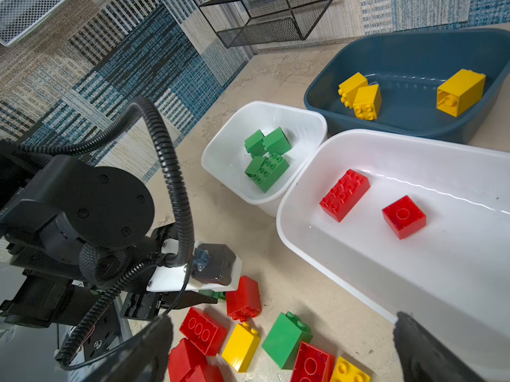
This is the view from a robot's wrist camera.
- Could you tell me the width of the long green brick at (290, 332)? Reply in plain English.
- Width-wise, the long green brick at (290, 332) comes in at 3 centimetres.
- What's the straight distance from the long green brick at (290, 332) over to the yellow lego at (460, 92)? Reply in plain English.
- Straight-line distance, the long green brick at (290, 332) to the yellow lego at (460, 92): 33 centimetres.
